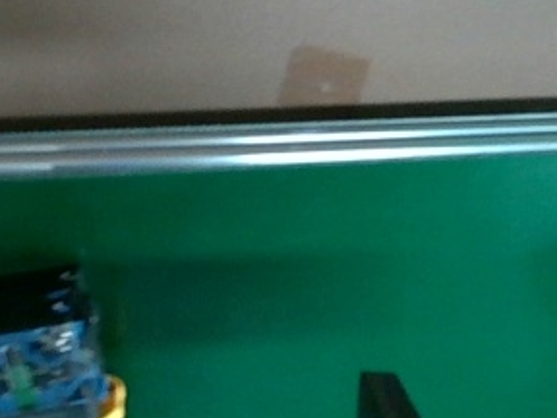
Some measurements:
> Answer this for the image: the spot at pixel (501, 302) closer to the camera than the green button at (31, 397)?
no
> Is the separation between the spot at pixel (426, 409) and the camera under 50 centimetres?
yes
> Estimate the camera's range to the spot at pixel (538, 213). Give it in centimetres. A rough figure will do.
23
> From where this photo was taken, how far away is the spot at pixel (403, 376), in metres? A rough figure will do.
0.24
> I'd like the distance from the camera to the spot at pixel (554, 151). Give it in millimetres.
219
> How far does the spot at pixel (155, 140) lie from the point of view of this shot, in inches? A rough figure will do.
8
